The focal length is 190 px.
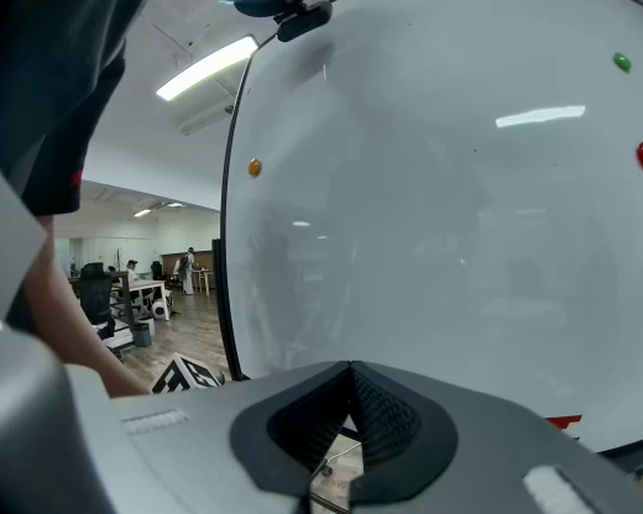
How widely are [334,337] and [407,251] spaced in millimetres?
146

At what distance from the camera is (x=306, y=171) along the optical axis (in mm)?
258

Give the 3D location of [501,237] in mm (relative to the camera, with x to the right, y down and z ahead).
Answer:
(160, -20, 123)

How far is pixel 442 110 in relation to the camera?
14.8 cm

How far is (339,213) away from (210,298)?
5139 millimetres

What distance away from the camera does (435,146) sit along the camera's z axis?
0.156 metres

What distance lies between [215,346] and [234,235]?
2630mm

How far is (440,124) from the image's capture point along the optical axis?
5.92 inches

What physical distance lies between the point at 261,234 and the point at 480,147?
323mm

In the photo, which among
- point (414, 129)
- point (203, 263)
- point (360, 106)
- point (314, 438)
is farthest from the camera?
point (203, 263)

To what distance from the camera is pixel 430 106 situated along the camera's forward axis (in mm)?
155

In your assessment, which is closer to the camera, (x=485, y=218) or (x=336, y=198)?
(x=485, y=218)

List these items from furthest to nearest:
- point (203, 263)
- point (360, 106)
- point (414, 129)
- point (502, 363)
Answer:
point (203, 263)
point (360, 106)
point (414, 129)
point (502, 363)

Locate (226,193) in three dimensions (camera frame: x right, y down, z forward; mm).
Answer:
(-212, -142, 397)

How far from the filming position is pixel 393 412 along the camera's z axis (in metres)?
0.060

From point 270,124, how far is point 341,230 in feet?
0.874

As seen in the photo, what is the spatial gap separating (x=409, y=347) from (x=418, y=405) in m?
0.143

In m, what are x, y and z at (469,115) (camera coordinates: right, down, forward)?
(0.145, -0.151, 0.131)

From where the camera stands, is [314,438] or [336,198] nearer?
[314,438]

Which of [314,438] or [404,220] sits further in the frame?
[404,220]

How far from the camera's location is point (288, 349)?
289 mm

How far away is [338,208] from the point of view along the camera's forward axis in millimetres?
227

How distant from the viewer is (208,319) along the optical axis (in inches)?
126.16
